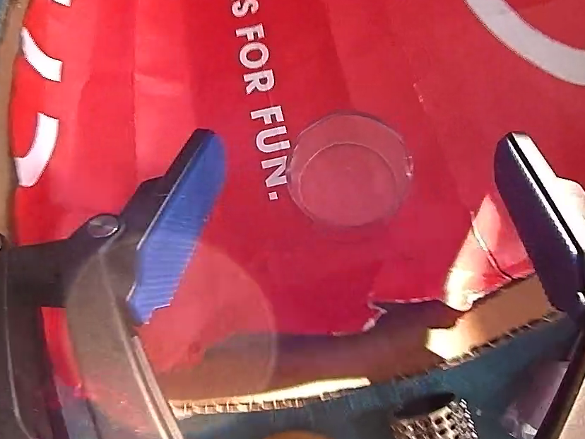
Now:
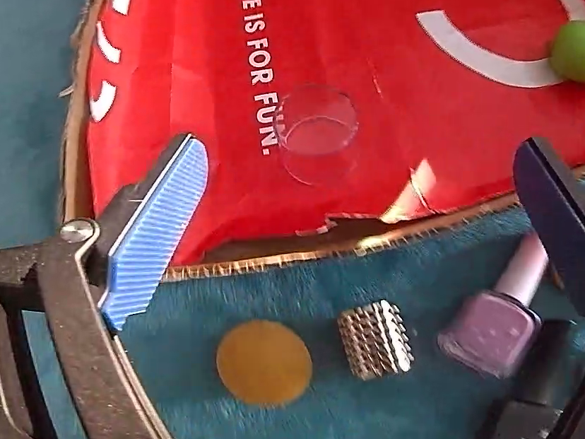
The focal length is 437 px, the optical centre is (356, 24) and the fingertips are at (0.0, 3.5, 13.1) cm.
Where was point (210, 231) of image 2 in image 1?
[208, 318]
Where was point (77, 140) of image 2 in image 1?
[2, 201]
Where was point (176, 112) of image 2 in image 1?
[144, 146]
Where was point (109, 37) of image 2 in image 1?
[44, 43]
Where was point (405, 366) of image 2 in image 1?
out of view
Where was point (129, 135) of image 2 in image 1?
[81, 188]
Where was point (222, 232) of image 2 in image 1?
[223, 325]
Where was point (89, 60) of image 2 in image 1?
[13, 84]
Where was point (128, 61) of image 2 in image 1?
[75, 73]
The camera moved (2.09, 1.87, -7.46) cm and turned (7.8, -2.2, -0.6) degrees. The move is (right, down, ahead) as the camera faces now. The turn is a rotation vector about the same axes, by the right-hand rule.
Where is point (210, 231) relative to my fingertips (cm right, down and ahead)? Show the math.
In image 1: (208, 318)
Lens distortion: too large to triangulate
Estimated depth ≈ 18.5 cm
Right of the camera ≈ -7.1 cm
Down from the camera ≈ 9.9 cm
From the fingertips = (right, down, depth) - fingertips = (-7.1, 9.9, 18.5) - (0.0, 3.5, 13.1) = (-7.1, 6.4, 5.4) cm
Between the fingers? no
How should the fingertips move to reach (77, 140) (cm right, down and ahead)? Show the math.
In image 1: (2, 201)
Lens distortion: too large to triangulate
Estimated depth ≈ 15.2 cm
Right of the camera ≈ -11.8 cm
Down from the camera ≈ 4.9 cm
From the fingertips = (right, down, depth) - fingertips = (-11.8, 4.9, 15.2) - (0.0, 3.5, 13.1) = (-11.8, 1.4, 2.1) cm
Between the fingers? no
